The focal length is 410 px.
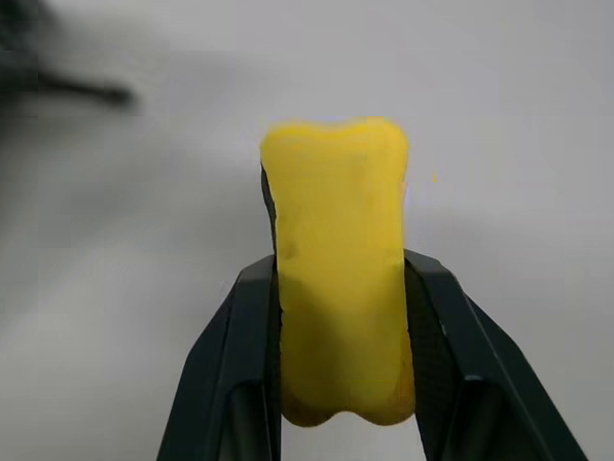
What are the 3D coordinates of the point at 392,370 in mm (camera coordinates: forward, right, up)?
(83, 17, -29)

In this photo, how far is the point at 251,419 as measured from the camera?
0.204 ft

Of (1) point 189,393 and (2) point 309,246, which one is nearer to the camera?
(1) point 189,393

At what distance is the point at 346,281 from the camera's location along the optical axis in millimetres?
87

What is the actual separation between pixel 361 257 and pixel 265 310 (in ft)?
0.08

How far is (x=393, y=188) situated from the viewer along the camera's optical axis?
94mm

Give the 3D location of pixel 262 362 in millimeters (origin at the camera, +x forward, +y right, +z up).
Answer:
(63, -7, -21)

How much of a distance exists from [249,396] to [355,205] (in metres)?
0.05

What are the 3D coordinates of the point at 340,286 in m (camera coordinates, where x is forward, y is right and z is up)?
(0.086, 0.007, -0.012)

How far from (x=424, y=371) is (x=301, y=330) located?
0.03 m

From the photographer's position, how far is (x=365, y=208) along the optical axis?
0.09 m

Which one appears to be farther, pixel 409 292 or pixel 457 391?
pixel 409 292

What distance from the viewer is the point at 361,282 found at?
0.09 metres

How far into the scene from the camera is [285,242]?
8.9 centimetres

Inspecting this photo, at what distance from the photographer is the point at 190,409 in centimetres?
5.9

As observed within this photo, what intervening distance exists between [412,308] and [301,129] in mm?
48

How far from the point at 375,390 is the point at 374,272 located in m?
0.02

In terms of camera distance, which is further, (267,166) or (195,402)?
(267,166)

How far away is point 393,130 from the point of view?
0.319ft

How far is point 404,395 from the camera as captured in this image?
0.08 m
